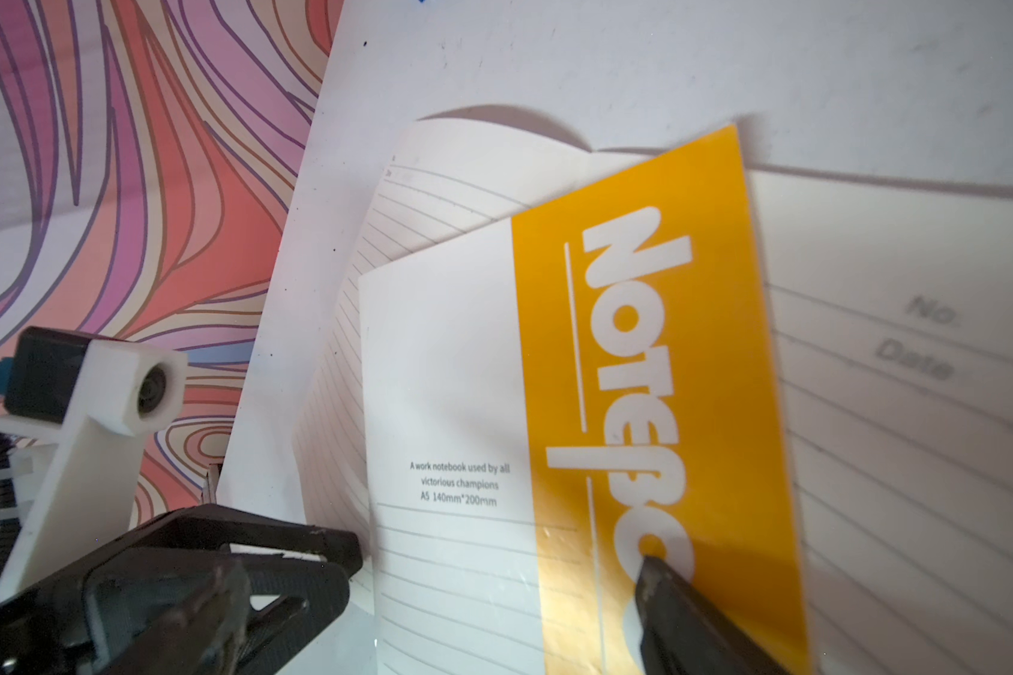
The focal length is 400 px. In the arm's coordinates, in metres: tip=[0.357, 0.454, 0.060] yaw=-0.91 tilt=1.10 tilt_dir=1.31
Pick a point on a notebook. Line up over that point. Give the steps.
Notebook: at (903, 287)
Spot straight below the gripper: (561, 565)
Error right in the picture ~ 0.083 m
Error up in the picture ~ 0.053 m
Picture right, in the arm's axes = (cos(yaw), sin(yaw)) = (cos(-0.91), sin(-0.91)) = (0.614, -0.790)
Picture up, in the arm's axes = (-sin(yaw), cos(yaw)) = (0.790, 0.614)
Move = error right * picture right + error up * picture up = 0.083 * (0.614, -0.790) + 0.053 * (0.790, 0.614) = (0.093, -0.033) m
Target = tip + move = (0.357, 0.454) + (0.093, -0.033) = (0.450, 0.421) m
Length of the move = sqrt(0.093**2 + (-0.033)**2) = 0.099 m
Lined up before moving (within 0.02 m)? 0.099 >= 0.02, so no
